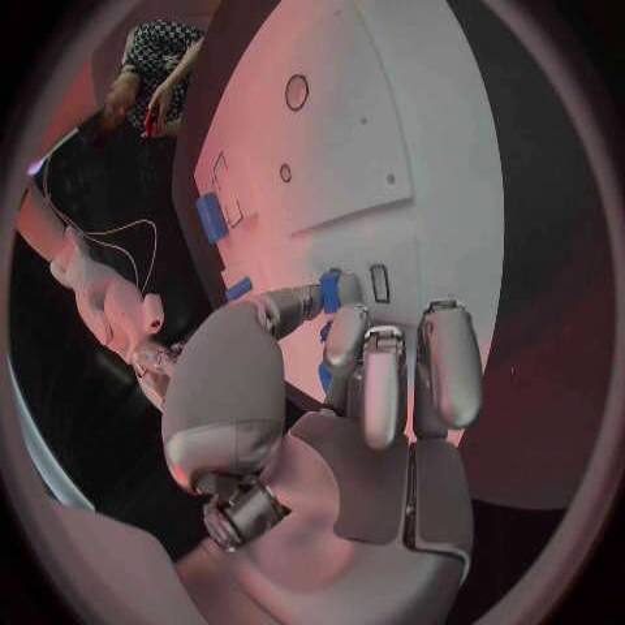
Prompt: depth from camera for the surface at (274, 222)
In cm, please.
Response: 16.3 cm

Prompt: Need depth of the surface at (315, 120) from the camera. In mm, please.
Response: 90 mm

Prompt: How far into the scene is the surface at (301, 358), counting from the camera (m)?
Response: 0.269 m

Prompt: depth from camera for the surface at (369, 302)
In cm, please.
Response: 12.9 cm

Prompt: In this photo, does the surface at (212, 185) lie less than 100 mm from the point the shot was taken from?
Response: no

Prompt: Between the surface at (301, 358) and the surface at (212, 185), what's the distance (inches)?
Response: 9.9 in

